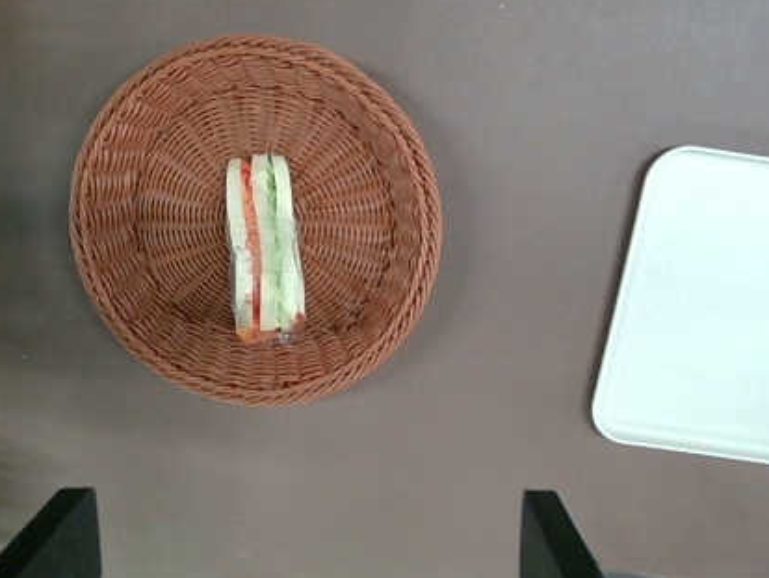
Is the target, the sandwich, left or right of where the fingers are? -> Left
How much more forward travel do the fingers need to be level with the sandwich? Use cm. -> 37.7 cm
